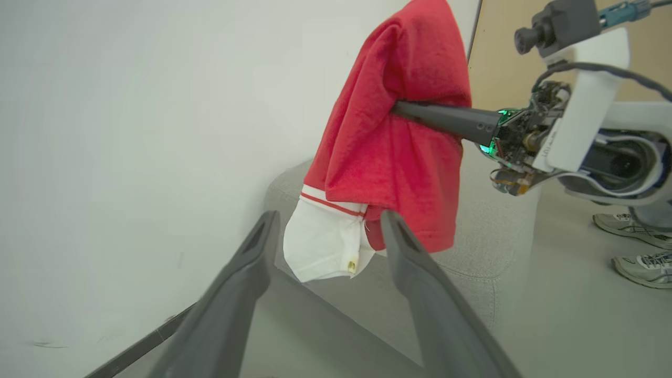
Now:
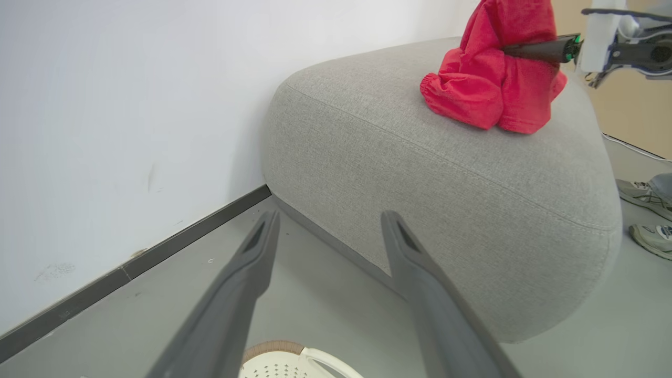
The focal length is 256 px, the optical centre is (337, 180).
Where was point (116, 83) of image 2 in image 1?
[160, 203]
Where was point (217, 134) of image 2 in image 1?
[227, 223]
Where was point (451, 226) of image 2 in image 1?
[384, 282]
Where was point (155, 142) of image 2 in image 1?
[184, 236]
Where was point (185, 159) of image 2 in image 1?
[204, 244]
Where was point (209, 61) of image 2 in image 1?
[219, 178]
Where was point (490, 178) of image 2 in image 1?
hidden
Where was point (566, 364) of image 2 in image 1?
out of view
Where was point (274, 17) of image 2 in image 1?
[261, 141]
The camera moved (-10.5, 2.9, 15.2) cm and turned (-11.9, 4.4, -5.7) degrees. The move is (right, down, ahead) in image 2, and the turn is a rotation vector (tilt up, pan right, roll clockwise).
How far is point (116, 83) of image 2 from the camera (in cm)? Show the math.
Same point in image 1: (160, 203)
Lens distortion: too large to triangulate
Depth ≈ 28.7 cm
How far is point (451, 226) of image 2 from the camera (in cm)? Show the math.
Same point in image 1: (384, 282)
Lens distortion: small
With the camera's turn undone = (384, 282) rotated by (11.9, -4.4, 5.7) degrees = (355, 227)
Disparity in x = 355 − 451 = -96 px
Pixels from centre = 355 − 337 = 18 px
Depth = (focal length × move right − pixels from centre × move ahead) / disparity = (256 × (-10.5) − 18 × 15.2) / (-96) = (-2688 − 273.6) / (-96) = -2961.6 / (-96) = 30.8 cm
